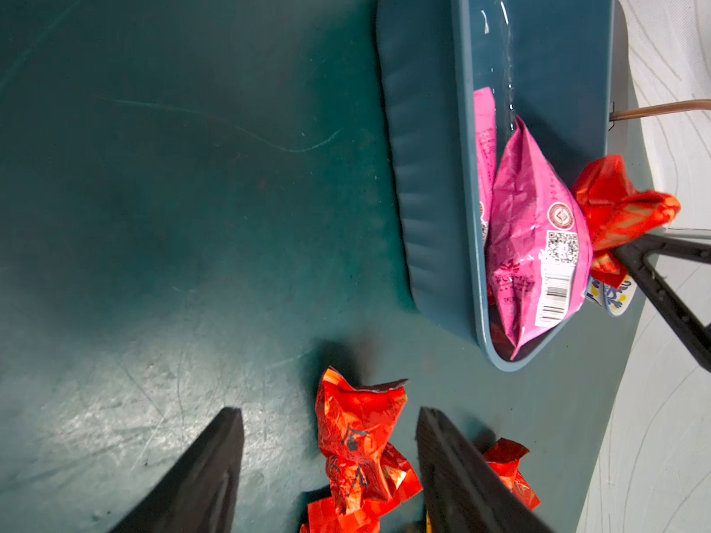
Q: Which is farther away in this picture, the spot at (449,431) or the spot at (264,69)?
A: The spot at (264,69)
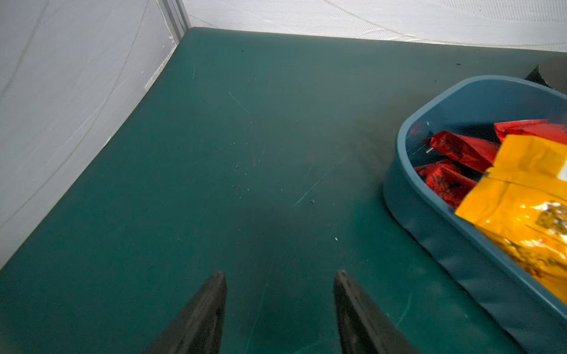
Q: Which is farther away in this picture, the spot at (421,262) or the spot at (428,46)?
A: The spot at (428,46)
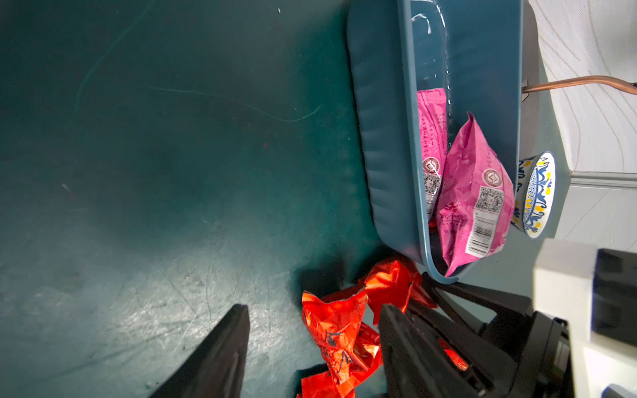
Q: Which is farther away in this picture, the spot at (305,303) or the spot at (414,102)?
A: The spot at (305,303)
